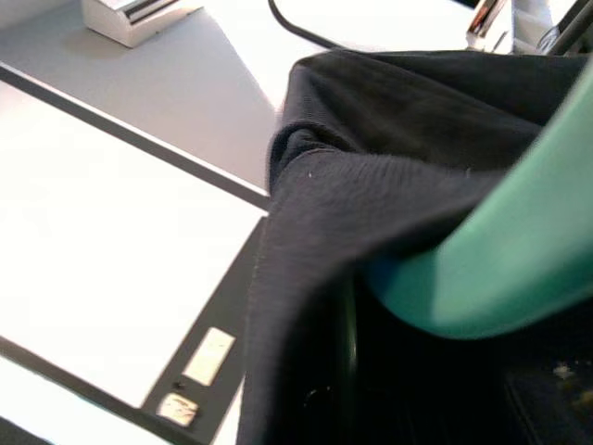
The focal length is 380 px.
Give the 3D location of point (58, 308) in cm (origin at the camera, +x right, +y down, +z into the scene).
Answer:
(-60.0, 23.7, 95.1)

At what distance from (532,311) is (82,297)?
110.9 centimetres

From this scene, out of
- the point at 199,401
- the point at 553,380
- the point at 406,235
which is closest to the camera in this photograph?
the point at 553,380

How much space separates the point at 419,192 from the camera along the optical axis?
0.092 meters

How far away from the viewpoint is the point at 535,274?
0.225ft

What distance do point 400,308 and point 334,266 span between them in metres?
0.018

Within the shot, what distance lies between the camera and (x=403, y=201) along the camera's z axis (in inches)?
3.63

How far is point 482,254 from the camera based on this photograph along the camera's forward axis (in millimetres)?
75

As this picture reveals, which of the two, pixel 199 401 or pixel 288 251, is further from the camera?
pixel 199 401

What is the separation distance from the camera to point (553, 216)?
6.7 centimetres

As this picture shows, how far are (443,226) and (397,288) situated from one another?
1.8cm

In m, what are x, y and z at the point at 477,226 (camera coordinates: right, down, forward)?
(0.038, 0.002, 0.078)

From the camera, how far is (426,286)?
3.28 inches

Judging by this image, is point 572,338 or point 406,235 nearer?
point 572,338

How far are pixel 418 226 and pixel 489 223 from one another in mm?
15

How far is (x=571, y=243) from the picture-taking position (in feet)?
0.213

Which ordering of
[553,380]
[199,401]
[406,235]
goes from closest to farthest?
[553,380] < [406,235] < [199,401]

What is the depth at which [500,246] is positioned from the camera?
0.073 meters

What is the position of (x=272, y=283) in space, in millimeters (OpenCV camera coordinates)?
(-6, 17, 94)

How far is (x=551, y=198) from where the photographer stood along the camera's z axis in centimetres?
6.8

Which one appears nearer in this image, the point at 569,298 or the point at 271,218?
the point at 569,298

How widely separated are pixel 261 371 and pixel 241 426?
15mm

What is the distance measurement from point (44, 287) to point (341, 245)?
1.122 metres
